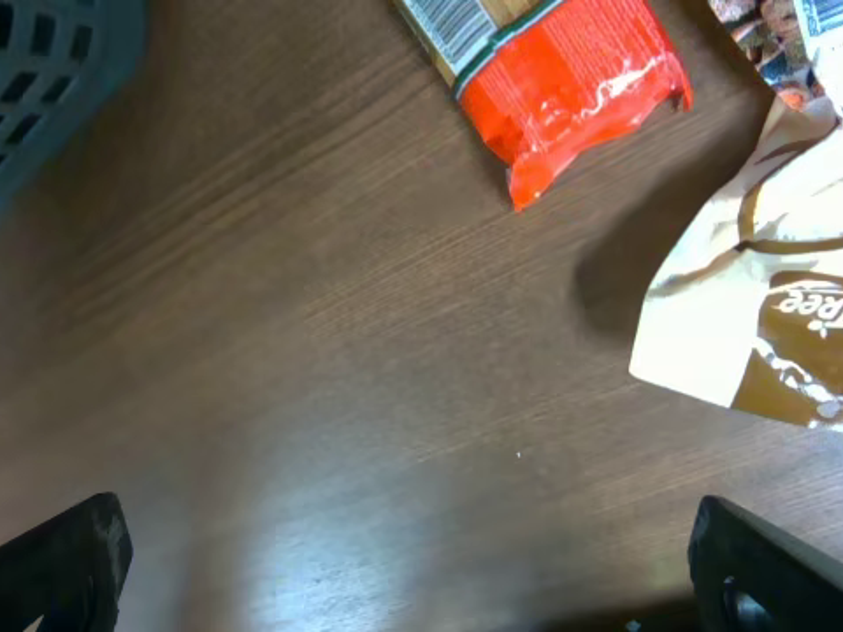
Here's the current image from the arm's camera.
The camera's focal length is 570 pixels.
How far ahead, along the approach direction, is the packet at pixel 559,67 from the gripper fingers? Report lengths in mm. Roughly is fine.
181 mm from the fingertips.
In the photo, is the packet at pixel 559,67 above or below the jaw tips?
In the photo, the packet at pixel 559,67 is above the jaw tips.
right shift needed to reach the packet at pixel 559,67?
Yep.
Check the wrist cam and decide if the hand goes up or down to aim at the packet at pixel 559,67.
Looks like up.
